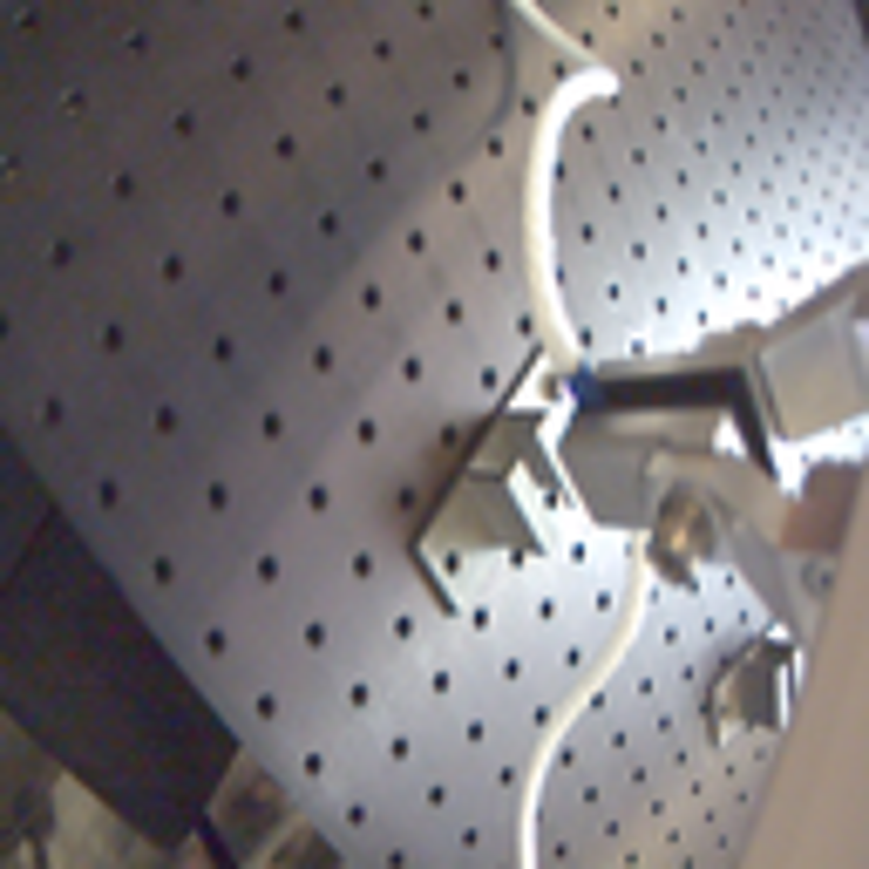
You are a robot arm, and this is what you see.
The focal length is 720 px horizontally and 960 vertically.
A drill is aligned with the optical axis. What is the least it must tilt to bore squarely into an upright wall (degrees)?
56 deg

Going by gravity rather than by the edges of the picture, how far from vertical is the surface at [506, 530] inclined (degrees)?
3 deg

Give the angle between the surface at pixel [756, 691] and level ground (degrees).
89 deg

